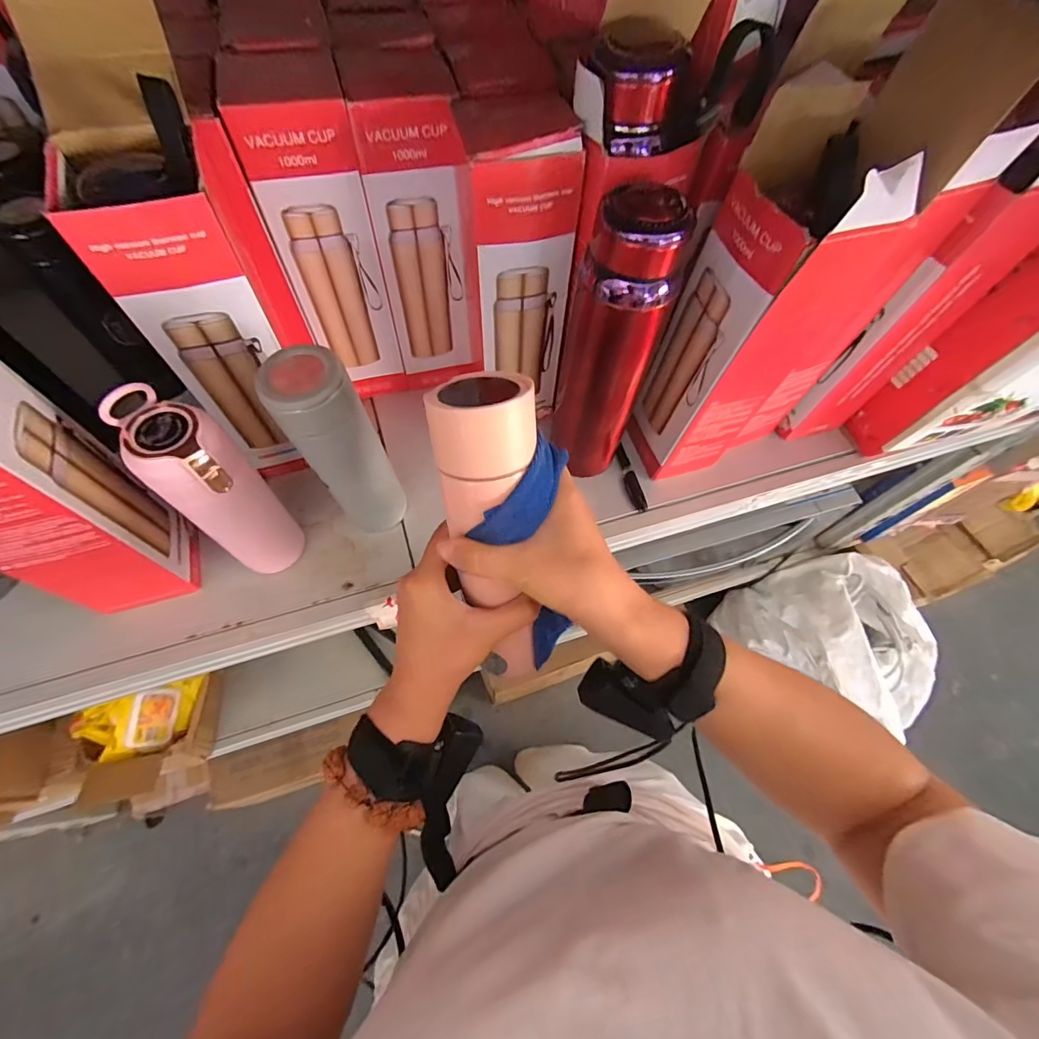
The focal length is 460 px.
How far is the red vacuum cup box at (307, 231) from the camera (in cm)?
46.9
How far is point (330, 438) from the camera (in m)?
0.385
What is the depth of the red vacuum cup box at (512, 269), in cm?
43.8
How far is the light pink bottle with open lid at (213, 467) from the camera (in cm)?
40.1
